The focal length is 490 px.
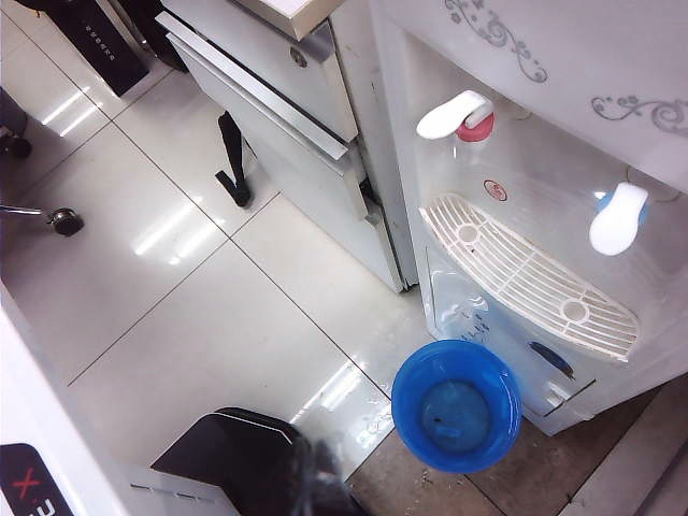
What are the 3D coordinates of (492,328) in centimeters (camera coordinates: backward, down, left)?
(-65.6, 9.6, -19.2)

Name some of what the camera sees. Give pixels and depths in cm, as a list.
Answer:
- blue bucket (457, 404): 91.0 cm
- drip tray (526, 273): 46.1 cm

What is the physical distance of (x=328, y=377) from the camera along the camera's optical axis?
3.553 ft

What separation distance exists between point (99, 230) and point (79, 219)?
0.081m

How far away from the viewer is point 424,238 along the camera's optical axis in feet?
1.890

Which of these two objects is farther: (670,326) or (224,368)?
(224,368)

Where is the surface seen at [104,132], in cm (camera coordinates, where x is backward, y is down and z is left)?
(-157.3, -39.6, 78.5)

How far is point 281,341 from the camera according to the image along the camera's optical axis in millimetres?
1140

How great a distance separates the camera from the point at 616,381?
0.474 meters

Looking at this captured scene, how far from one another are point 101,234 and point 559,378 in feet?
4.162

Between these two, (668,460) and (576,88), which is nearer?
(576,88)

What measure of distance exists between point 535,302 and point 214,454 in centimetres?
80.7

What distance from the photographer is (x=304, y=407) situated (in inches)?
42.01

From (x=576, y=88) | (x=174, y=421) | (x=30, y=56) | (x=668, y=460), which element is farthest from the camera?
(x=30, y=56)

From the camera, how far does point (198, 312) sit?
122.1 centimetres

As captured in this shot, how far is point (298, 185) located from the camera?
98.6cm

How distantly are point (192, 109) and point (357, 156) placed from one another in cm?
108.0

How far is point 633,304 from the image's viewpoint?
0.415 meters
